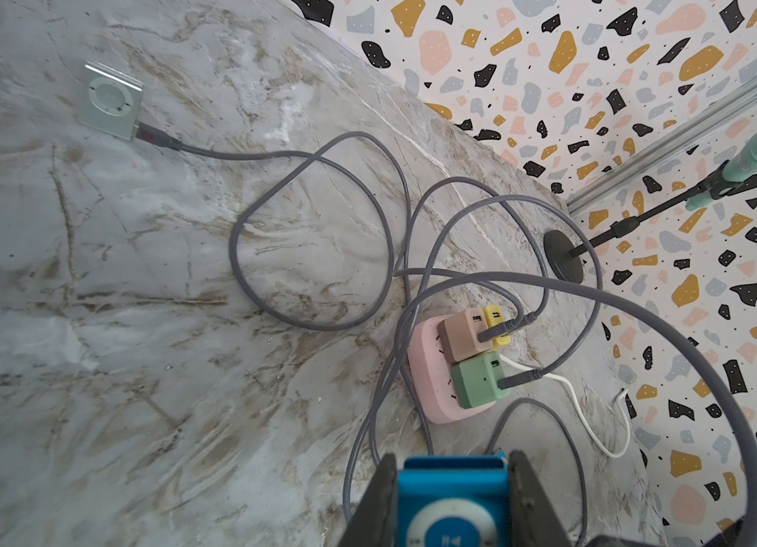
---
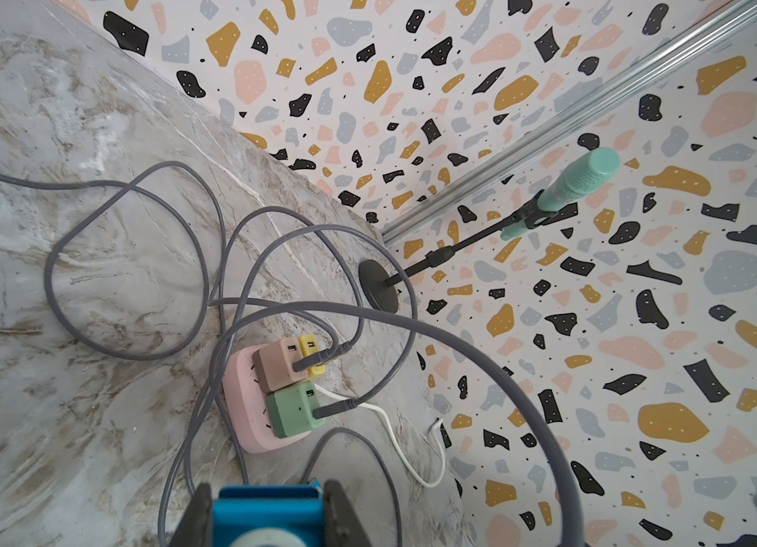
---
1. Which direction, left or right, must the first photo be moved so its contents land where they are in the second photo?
Left
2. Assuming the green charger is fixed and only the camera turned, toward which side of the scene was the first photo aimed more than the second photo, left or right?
Left
